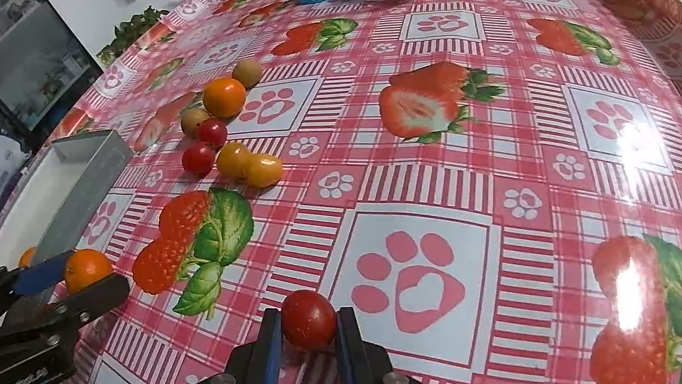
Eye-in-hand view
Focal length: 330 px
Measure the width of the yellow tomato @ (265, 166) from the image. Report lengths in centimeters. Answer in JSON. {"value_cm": 2.1}
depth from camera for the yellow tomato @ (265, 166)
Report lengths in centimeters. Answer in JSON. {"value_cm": 18.3}
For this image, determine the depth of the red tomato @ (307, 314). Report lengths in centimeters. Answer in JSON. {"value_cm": 11.1}
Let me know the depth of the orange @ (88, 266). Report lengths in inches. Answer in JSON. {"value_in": 6.8}
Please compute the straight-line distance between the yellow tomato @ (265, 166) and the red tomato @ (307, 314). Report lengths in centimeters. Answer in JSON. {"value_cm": 10.0}
